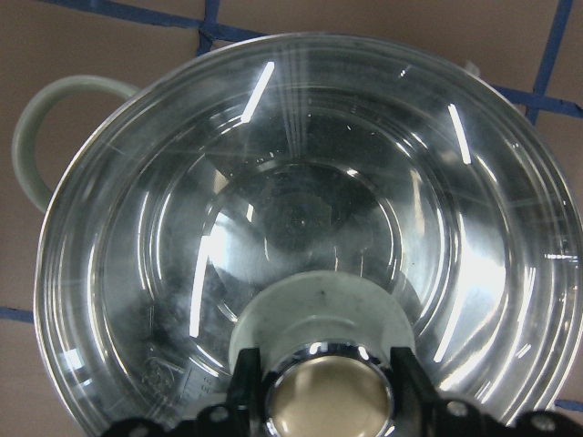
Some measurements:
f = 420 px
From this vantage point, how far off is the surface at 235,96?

It's 196 millimeters away.

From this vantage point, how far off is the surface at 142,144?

It's 191 millimeters away.

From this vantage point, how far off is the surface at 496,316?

It's 219 millimeters away.

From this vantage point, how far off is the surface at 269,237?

It's 272 millimeters away.

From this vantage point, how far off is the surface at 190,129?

It's 203 millimeters away.

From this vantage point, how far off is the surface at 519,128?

It's 179 millimeters away.

